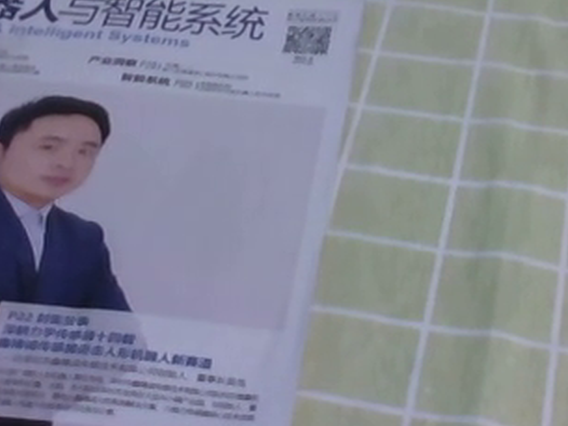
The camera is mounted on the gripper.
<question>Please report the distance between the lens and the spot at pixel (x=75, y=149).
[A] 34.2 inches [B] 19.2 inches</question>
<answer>[B]</answer>
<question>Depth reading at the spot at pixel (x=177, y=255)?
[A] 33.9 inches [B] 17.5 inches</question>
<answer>[B]</answer>
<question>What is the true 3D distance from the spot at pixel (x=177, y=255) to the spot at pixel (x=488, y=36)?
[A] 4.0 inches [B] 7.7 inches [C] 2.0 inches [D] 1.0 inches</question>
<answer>[B]</answer>
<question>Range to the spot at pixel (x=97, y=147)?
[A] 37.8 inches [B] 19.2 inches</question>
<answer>[B]</answer>
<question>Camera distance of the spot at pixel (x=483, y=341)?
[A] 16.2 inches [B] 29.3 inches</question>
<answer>[A]</answer>
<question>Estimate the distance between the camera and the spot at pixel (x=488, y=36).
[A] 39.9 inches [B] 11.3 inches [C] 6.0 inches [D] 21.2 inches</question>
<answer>[D]</answer>
